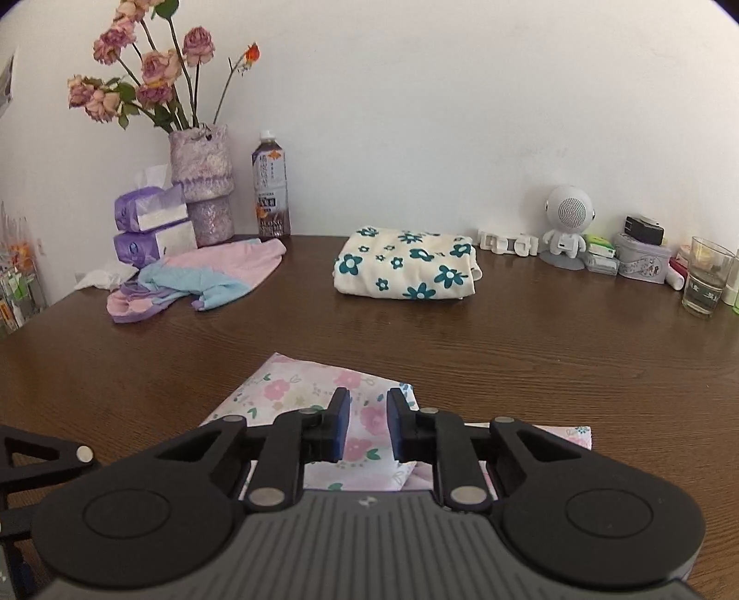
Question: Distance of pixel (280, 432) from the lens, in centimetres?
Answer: Approximately 7.9 cm.

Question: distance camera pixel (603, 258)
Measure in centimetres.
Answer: Somewhere near 47.3 cm.

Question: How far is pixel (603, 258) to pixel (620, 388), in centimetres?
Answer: roughly 32.9 cm

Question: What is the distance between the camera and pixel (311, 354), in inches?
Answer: Approximately 12.0 in.

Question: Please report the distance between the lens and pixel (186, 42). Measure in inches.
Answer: Maybe 14.9 in.

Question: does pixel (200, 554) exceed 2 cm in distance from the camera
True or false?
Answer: True

